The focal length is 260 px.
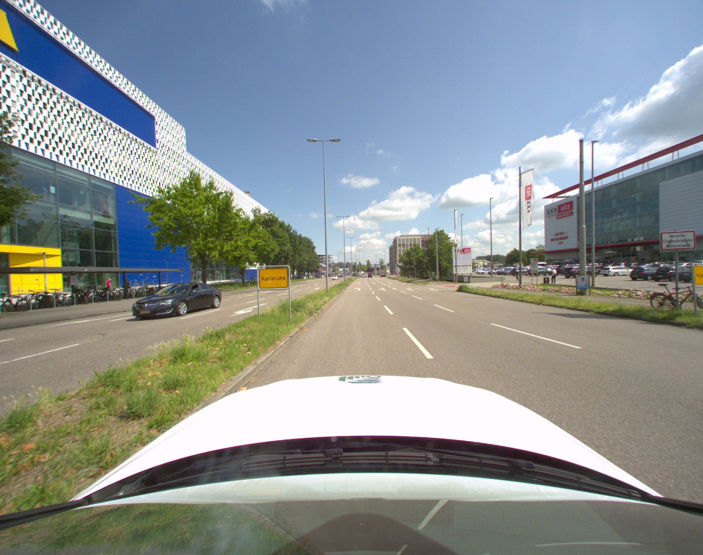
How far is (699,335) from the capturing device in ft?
21.1

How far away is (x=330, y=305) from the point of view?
43.5 ft

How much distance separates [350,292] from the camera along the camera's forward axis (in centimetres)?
2368

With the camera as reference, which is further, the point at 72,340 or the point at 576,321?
the point at 576,321

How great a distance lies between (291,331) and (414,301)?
33.8 feet

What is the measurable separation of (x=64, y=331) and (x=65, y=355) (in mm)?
5377

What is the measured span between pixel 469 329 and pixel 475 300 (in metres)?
9.85

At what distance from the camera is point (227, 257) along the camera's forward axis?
3541 centimetres

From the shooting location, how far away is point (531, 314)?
10138mm

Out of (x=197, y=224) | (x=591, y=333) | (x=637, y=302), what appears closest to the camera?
(x=591, y=333)

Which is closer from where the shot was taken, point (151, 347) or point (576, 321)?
point (151, 347)

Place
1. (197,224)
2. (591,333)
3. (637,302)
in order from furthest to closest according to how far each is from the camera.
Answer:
(197,224), (637,302), (591,333)

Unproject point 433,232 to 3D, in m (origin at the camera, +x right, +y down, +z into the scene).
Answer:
(15.40, -8.53, 52.49)

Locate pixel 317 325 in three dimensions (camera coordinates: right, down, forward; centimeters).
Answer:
(-117, 147, 785)

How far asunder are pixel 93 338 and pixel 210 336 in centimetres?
417

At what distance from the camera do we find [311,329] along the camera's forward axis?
7.18m

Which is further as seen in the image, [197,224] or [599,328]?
[197,224]

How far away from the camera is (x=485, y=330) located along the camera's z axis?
7038mm

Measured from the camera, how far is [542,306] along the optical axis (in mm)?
12742

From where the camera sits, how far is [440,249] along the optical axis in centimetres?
5014

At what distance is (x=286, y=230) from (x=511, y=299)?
55.6 metres

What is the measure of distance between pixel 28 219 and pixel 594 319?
26222 millimetres

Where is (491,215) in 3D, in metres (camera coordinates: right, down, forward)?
(22.30, -9.84, 43.45)
